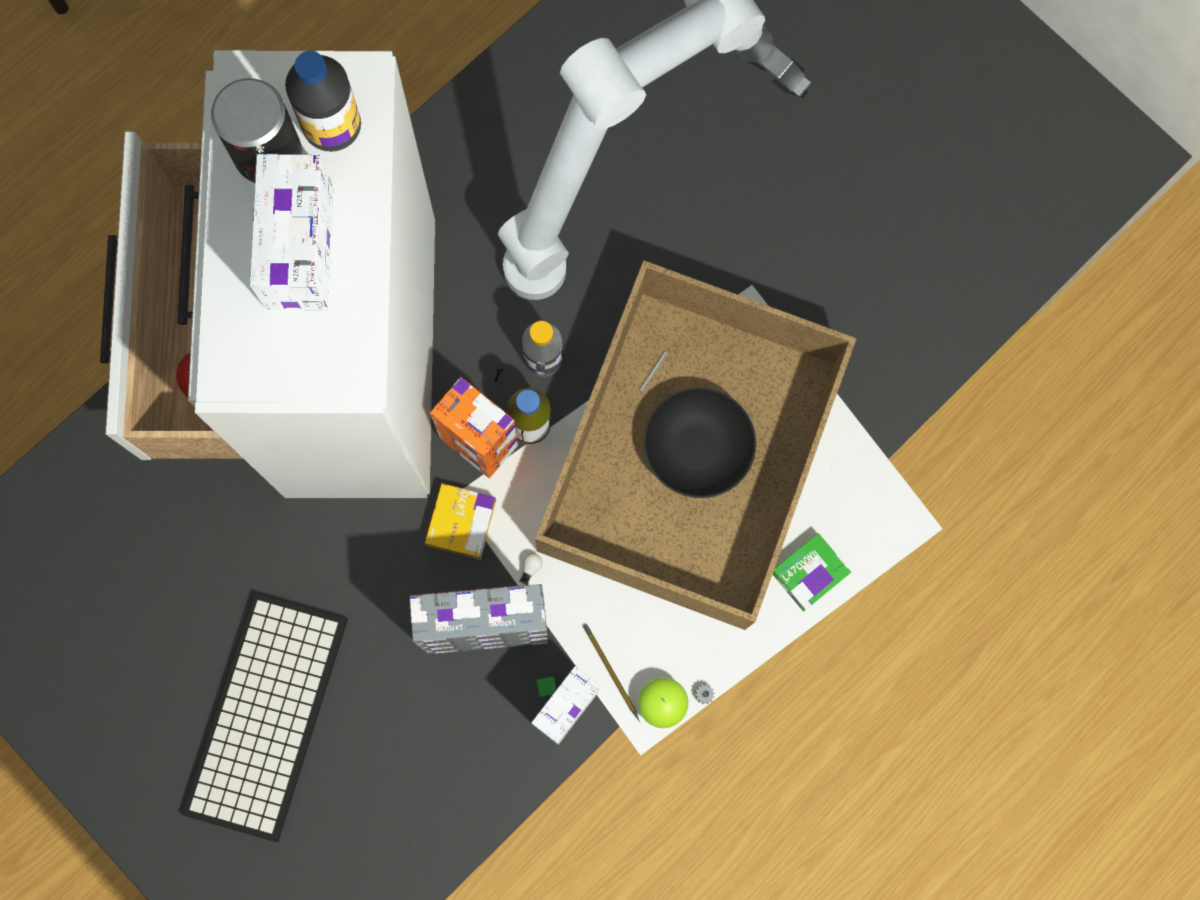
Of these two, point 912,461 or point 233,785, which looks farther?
point 912,461

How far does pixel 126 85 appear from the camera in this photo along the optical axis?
3.009 m

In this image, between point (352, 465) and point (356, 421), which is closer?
point (356, 421)

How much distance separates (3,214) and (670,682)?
68.67 inches

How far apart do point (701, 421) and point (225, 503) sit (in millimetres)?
659

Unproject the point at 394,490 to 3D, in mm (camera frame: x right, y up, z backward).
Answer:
(-273, -54, -2028)

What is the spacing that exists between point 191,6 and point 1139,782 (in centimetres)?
234.7

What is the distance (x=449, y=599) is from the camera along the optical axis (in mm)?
1846

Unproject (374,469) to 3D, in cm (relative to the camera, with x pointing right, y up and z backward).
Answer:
(-27.8, -2.4, -188.5)

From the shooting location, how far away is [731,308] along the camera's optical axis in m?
2.064

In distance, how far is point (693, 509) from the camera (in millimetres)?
2085

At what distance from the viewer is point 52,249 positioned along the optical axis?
9.639 ft

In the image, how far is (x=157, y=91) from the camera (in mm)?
3008

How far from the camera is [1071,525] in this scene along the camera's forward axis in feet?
9.414

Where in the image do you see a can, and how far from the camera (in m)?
(253,123), 1.529 m

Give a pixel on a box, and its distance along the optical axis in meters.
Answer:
(811, 572), 2.045 meters

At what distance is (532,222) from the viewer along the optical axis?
1.949 meters

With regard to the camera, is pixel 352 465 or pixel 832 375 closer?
pixel 352 465

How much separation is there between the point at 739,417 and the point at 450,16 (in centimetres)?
136.3
